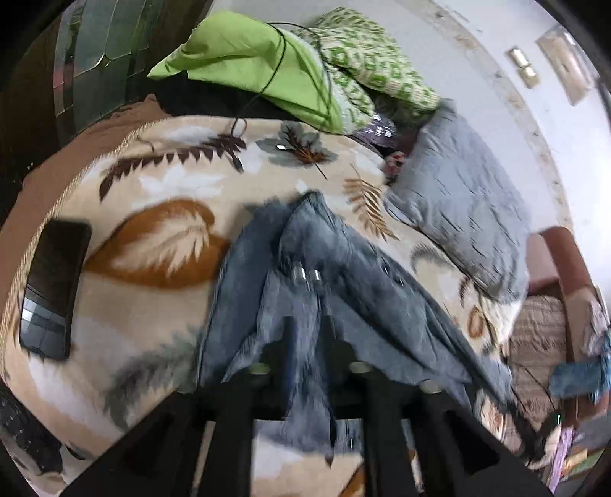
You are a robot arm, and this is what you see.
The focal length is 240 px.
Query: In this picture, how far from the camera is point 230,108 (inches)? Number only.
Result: 11.8
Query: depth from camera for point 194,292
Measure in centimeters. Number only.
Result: 20.7
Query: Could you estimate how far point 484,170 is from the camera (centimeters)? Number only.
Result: 48.3
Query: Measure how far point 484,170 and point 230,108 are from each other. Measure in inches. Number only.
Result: 25.8
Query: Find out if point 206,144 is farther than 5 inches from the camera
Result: yes
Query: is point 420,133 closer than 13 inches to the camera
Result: no
